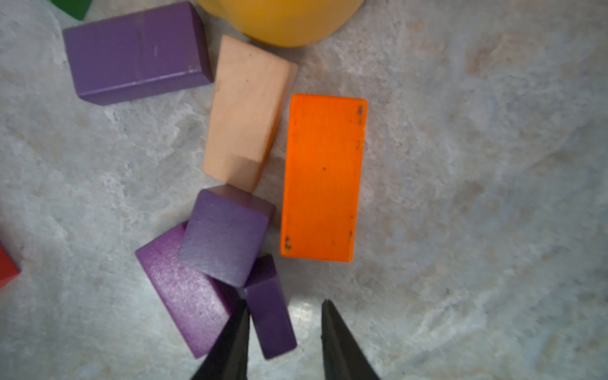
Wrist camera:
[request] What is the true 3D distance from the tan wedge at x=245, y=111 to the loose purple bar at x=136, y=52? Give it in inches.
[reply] approx. 2.1 inches
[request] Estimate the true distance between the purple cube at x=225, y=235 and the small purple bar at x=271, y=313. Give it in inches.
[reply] approx. 1.5 inches
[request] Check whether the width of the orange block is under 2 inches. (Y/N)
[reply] Y
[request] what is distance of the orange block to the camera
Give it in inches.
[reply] approx. 3.5 inches
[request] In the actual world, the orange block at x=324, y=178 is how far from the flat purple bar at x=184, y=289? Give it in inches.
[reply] approx. 3.3 inches
